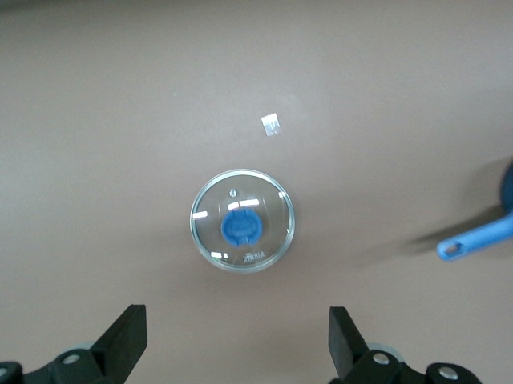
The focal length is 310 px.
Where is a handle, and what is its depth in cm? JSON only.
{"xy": [457, 247], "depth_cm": 44.3}
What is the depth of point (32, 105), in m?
0.49
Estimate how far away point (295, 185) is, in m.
0.52
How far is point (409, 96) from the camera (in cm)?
50.7
